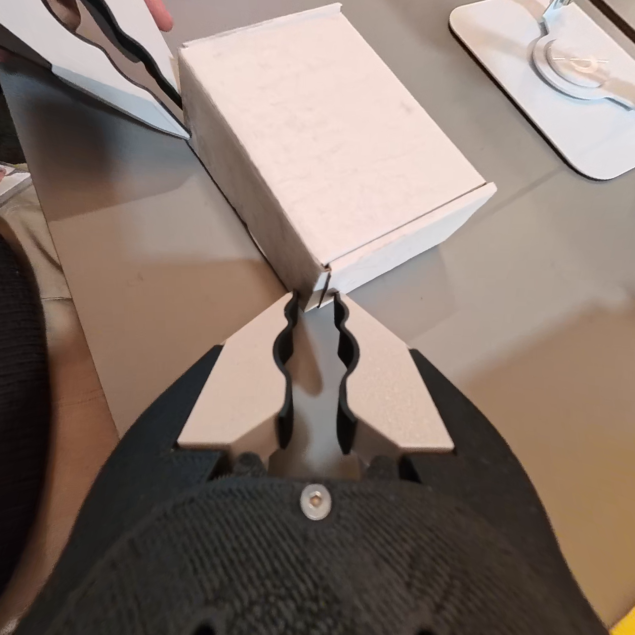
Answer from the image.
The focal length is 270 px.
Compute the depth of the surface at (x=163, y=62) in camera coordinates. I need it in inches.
6.1 inches

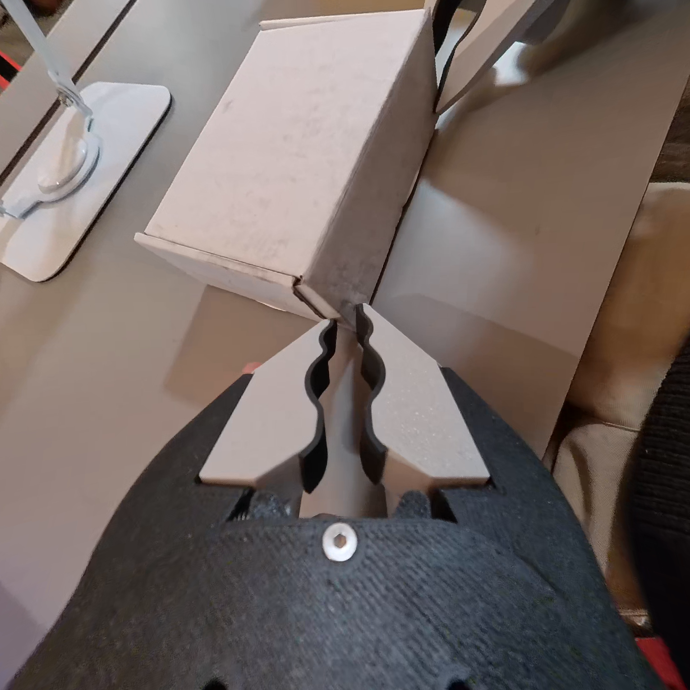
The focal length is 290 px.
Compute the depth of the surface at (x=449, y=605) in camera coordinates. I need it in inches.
1.7 inches

